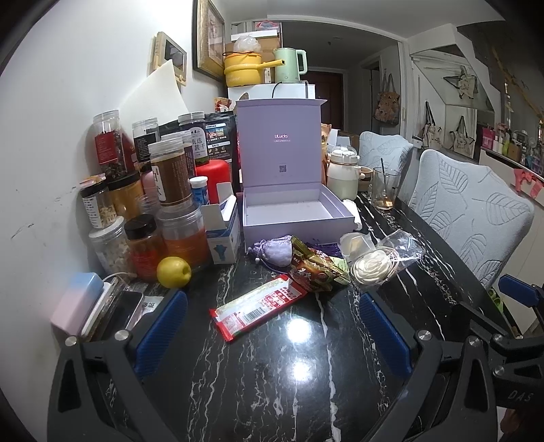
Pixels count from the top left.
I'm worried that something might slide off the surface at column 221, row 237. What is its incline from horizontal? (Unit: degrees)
88°.
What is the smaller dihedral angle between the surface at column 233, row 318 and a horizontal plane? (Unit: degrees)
3°.
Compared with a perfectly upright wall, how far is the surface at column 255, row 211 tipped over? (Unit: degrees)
88°.
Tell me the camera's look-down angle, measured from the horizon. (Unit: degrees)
29°.
